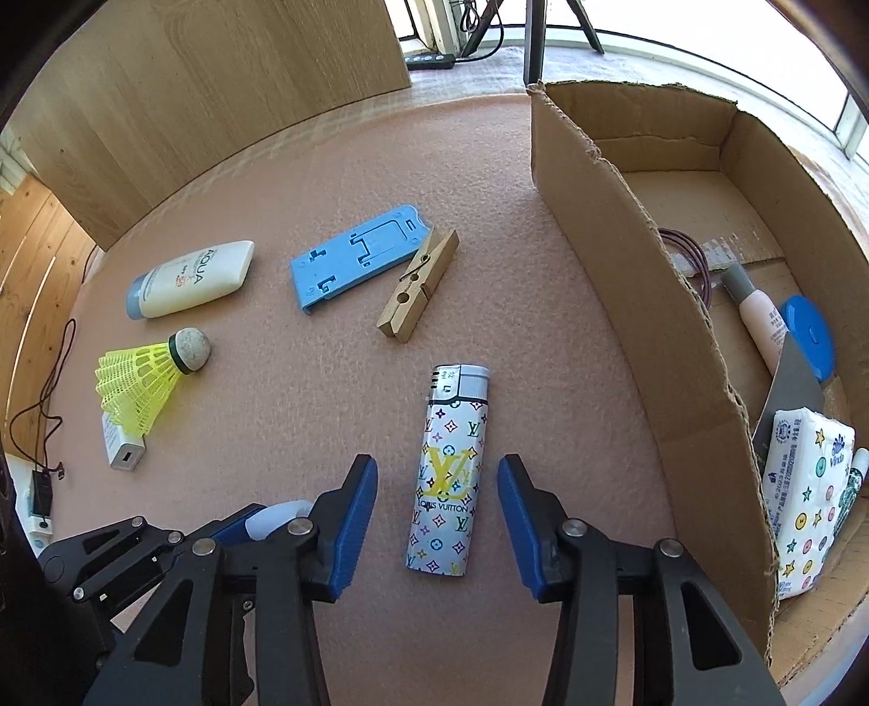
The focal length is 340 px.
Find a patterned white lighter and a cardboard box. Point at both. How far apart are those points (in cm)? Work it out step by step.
Patterned white lighter: at (445, 473), depth ≈ 11.7 cm
Cardboard box: at (624, 261), depth ≈ 9.6 cm
Difference in the image plane ≈ 9.5 cm
Depth difference = 11.7 - 9.6 = 2.1 cm
Total distance = √(difference in the image plane² + depth difference²) = √(9.5² + 2.1²) = 9.7 cm
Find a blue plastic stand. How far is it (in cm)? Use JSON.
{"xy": [358, 261], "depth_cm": 15.9}
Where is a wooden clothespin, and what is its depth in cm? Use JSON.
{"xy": [421, 283], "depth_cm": 14.1}
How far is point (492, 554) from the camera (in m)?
0.114
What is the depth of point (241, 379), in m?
0.161
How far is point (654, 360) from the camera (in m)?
0.096
